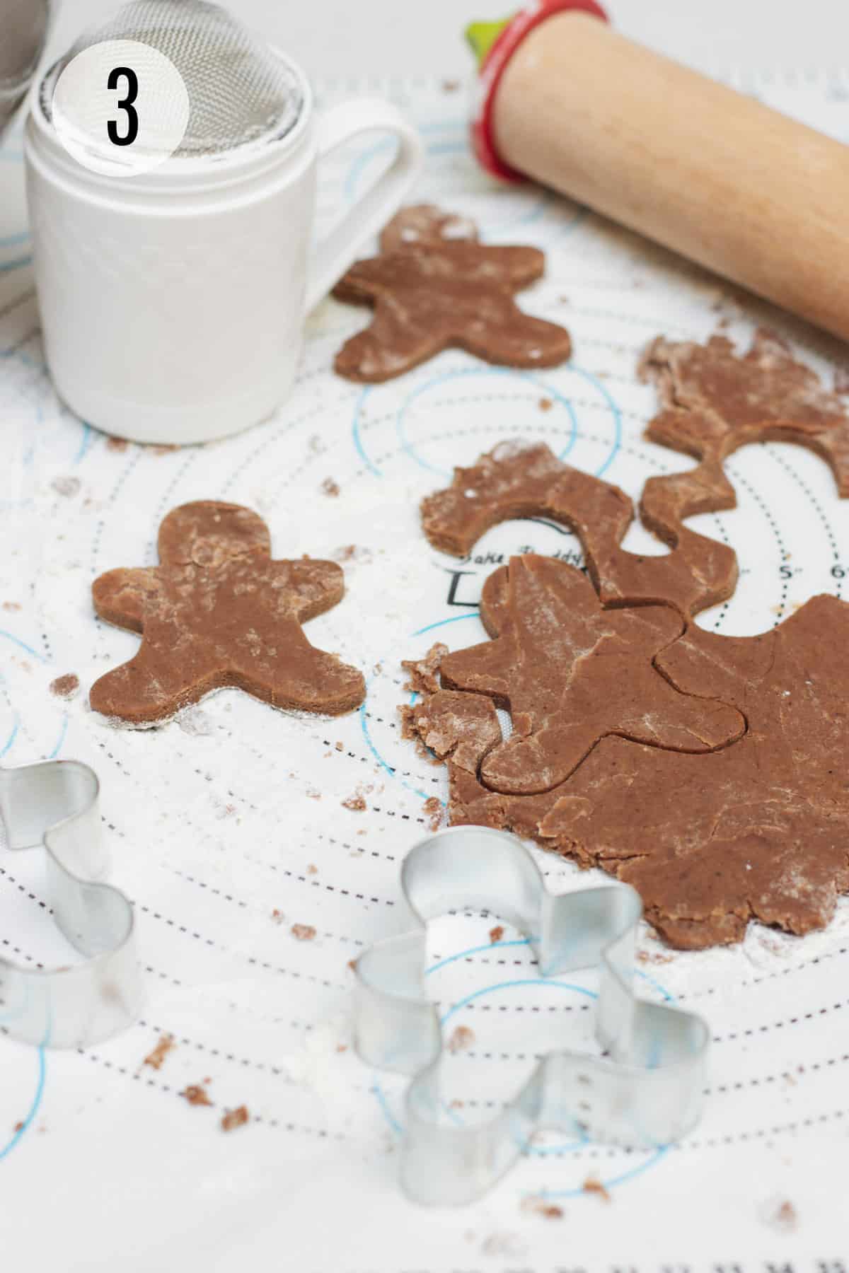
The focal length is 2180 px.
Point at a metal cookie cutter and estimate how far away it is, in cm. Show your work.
Pixel: (559, 1081)
Endpoints: (401, 870), (627, 1145)
Size in pixels = sqrt((627 - 401)^2 + (1145 - 870)^2) = 356 px
True size ≈ 8.2 cm
Distance from the camera = focal length * true size / size in pixels = 2180 * 8.2 / 356 = 50.2 cm
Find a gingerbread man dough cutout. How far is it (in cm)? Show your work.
Pixel: (221, 623)
Endpoints: (95, 610), (361, 674)
Size in pixels = sqrt((361 - 95)^2 + (674 - 610)^2) = 274 px
True size ≈ 7.3 cm
Distance from the camera = focal length * true size / size in pixels = 2180 * 7.3 / 274 = 58.1 cm
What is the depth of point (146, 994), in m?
0.52
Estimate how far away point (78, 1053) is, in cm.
51.2
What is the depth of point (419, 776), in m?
0.56
